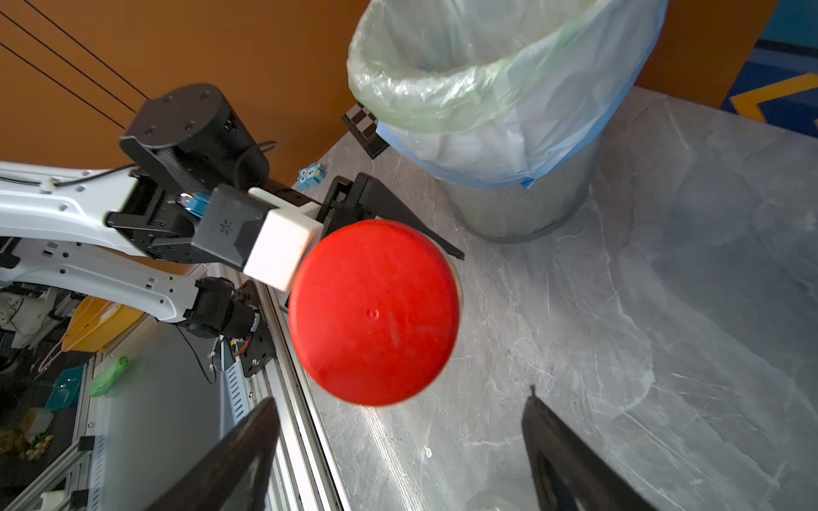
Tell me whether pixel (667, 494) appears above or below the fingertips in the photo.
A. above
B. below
B. below
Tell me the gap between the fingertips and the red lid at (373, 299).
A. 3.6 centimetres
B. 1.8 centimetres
A. 3.6 centimetres
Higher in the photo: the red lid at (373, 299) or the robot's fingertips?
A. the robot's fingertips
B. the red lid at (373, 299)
B. the red lid at (373, 299)
